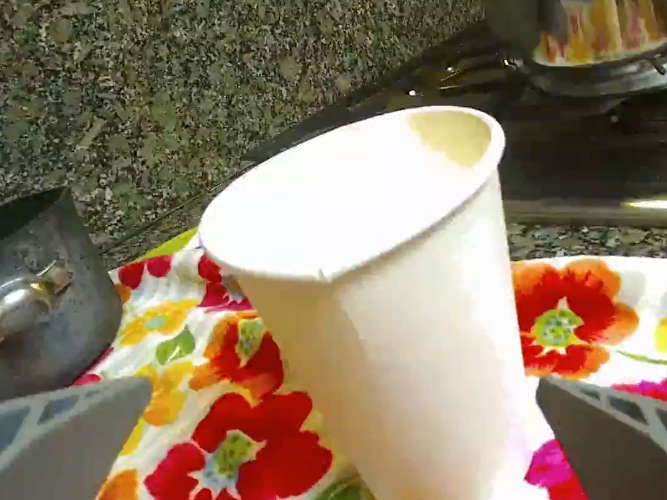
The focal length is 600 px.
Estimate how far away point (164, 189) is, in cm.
60.4
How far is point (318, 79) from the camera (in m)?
0.732
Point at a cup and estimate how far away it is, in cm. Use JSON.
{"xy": [394, 337], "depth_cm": 13.5}
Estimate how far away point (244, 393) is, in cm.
27.2
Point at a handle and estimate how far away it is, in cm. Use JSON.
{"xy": [24, 299], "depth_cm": 30.7}
